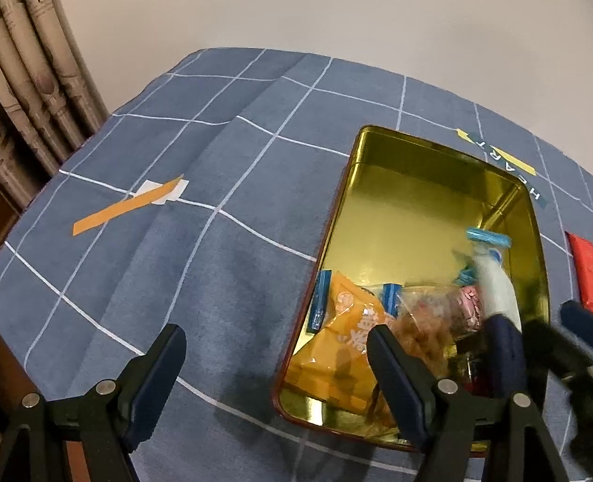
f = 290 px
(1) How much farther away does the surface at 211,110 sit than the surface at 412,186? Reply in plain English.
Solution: 2.9 in farther.
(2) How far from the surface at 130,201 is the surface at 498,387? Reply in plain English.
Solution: I'd say 12.9 in.
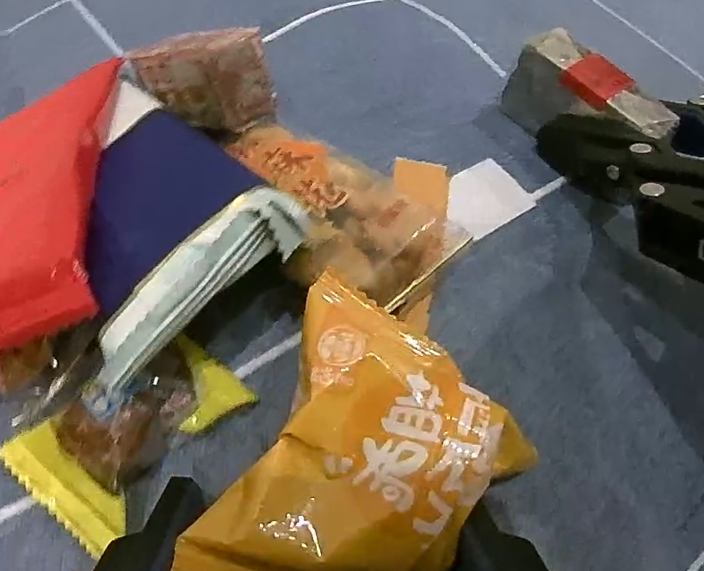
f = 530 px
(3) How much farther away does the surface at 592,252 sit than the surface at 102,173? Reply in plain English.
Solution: 1.2 in farther.
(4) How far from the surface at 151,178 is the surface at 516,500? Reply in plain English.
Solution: I'd say 5.0 in.
